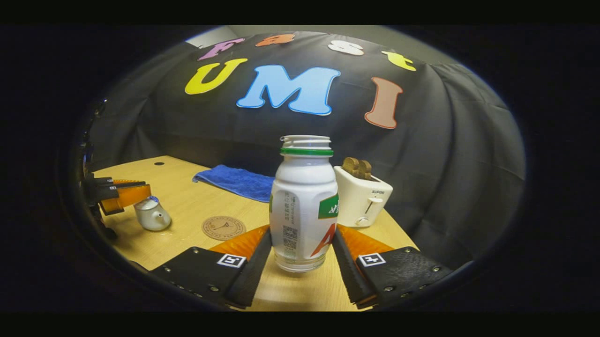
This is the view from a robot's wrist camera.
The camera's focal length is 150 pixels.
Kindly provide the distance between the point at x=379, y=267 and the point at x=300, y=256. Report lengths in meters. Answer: 0.073
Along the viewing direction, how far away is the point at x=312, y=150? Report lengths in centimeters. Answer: 10.0
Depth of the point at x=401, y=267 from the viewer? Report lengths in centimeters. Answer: 5.7
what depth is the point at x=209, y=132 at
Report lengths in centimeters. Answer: 54.8
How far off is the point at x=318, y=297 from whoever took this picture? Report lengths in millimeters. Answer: 147
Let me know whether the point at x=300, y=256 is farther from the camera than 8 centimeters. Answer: yes
